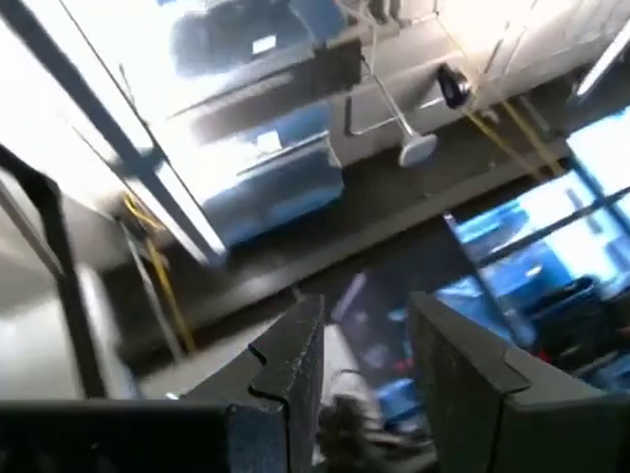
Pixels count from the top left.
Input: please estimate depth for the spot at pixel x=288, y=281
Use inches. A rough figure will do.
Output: about 130 inches
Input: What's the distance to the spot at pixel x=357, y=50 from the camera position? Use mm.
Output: about 2446 millimetres
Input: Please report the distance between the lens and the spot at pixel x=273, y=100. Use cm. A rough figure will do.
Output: about 253 centimetres
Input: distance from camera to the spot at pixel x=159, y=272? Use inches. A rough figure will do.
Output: about 135 inches
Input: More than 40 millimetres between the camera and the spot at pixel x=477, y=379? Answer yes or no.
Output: yes
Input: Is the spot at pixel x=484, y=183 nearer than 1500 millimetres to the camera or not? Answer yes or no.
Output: no
